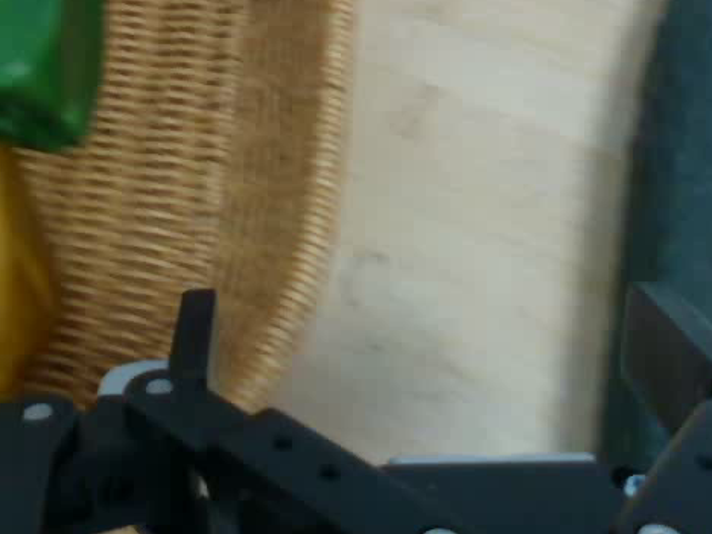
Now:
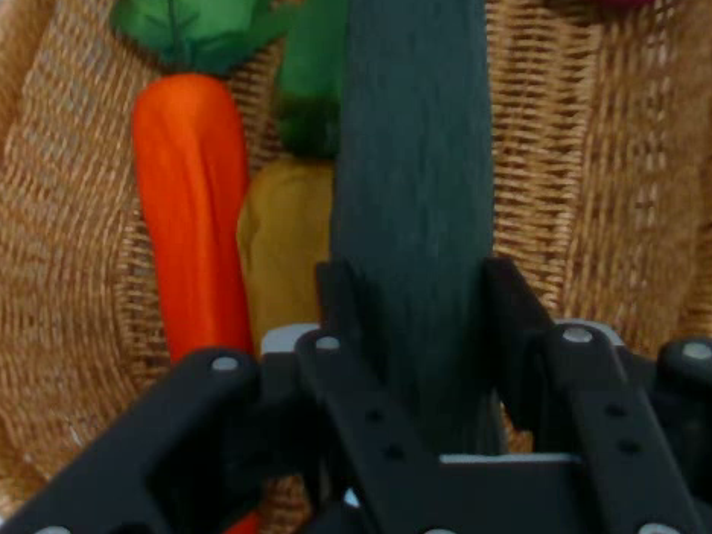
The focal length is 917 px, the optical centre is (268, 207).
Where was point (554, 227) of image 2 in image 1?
[207, 186]
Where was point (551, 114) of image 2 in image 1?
[203, 72]
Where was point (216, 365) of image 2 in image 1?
on the gripper
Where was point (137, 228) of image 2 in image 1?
out of view
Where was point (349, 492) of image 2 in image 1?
on the gripper
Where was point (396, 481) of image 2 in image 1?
on the gripper
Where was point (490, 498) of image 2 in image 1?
on the gripper
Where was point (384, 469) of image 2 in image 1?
on the gripper
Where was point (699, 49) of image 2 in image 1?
out of view
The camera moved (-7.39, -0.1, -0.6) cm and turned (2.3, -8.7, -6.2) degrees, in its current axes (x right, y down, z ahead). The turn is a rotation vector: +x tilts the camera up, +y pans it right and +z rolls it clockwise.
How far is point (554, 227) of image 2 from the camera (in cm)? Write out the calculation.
In image 1: (207, 186)
Lens distortion: small
Corrected for the turn = (207, 186) rotated by (-2.3, 8.7, 6.2) degrees = (347, 224)
Shift in x = 347 − 554 = -207 px
Pixels from centre = 347 − 268 = 79 px
Depth = (focal length × move right − pixels from centre × move ahead) ÷ shift = (917 × (-7.39) − 79 × (-0.6)) ÷ (-207) = (-6776.63 − (-47.4)) ÷ (-207) = -6729.23 ÷ (-207) = 32.5 cm
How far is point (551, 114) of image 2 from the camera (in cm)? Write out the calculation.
In image 1: (203, 72)
Lens distortion: small
Corrected for the turn = (203, 72) rotated by (-2.3, 8.7, 6.2) degrees = (355, 111)
Shift in x = 355 − 551 = -196 px
Pixels from centre = 355 − 268 = 87 px
Depth = (focal length × move right − pixels from centre × move ahead) ÷ shift = (917 × (-7.39) − 87 × (-0.6)) ÷ (-196) = (-6776.63 − (-52.2)) ÷ (-196) = -6724.43 ÷ (-196) = 34.3 cm
